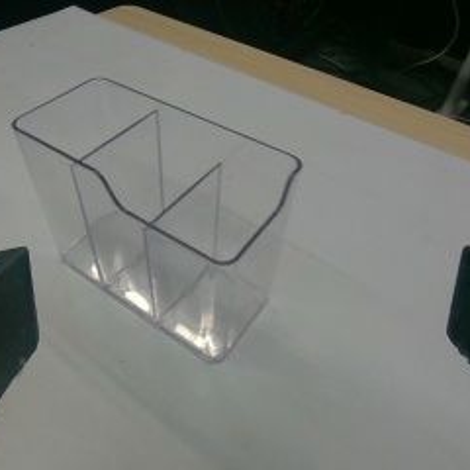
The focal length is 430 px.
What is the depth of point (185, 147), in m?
0.227
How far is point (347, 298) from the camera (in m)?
0.259
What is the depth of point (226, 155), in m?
0.213
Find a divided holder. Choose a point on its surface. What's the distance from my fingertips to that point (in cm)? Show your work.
Where the fingertips would meet: pixel (234, 259), depth ≈ 11.2 cm
Divided holder: pixel (165, 190), depth ≈ 25.9 cm
Forward = object depth - fingertip depth = 25.9 - 11.2 = 14.7 cm
Right of the fingertips ≈ -3.0 cm
Down from the fingertips ≈ -3.3 cm
Straight-line distance = sqrt(forward^2 + right^2 + down^2) = sqrt(14.7^2 + (-3.0)^2 + (-3.3)^2) = 15.4 cm
